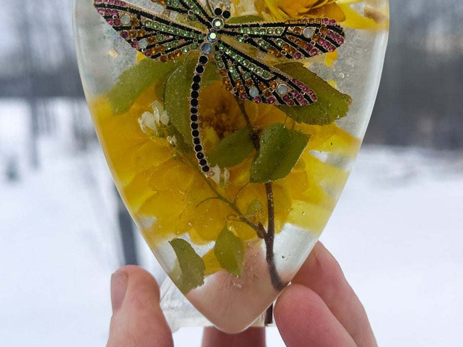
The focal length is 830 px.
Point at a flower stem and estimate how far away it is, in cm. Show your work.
Location: (270, 210)
Edges: (239, 99), (279, 290)
Size in the image = sqrt((279 - 239)**2 + (290 - 99)**2) = 195 px
Real size ~ 5.3 cm
Depth = focal length * real size / size in the image = 830 * 5.3 / 195 = 22.6 cm
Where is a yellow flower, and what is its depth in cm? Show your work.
Location: (198, 196)
Edges: (105, 154), (339, 189)
Size in the image = sqrt((339 - 105)**2 + (189 - 154)**2) = 237 px
Real size ~ 6.4 cm
Depth = focal length * real size / size in the image = 830 * 6.4 / 237 = 22.4 cm
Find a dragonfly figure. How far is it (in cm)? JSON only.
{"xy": [210, 35], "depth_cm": 21.4}
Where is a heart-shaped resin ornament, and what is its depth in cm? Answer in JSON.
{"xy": [229, 85], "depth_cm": 21.5}
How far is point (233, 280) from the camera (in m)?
0.225
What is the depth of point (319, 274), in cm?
24.7
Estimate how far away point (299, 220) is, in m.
0.226
